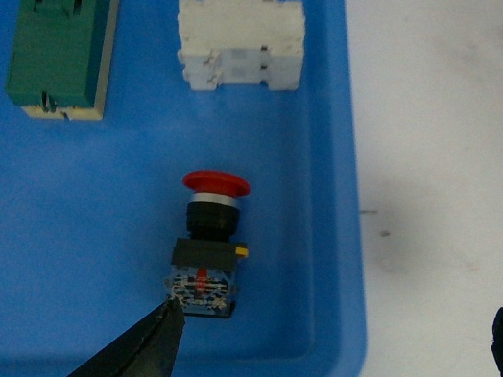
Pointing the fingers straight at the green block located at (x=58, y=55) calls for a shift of fifteen centimetres left and four centimetres up.
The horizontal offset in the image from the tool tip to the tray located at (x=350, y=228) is two centimetres right.
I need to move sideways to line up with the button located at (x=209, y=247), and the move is five centimetres left.
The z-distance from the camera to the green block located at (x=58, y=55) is twenty-two centimetres.
